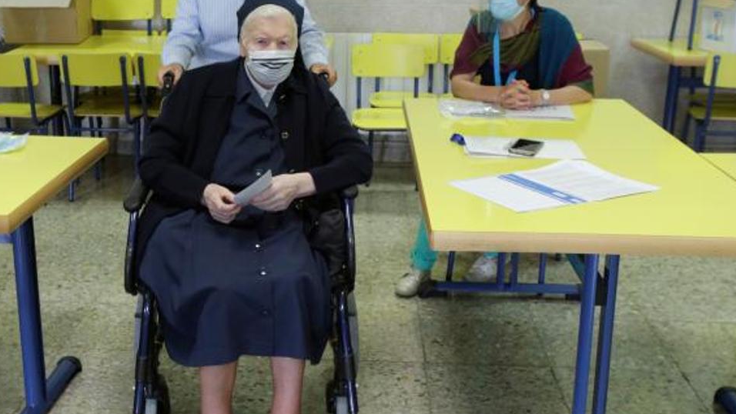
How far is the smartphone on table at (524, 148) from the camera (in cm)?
243.8
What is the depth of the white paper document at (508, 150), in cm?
244.7
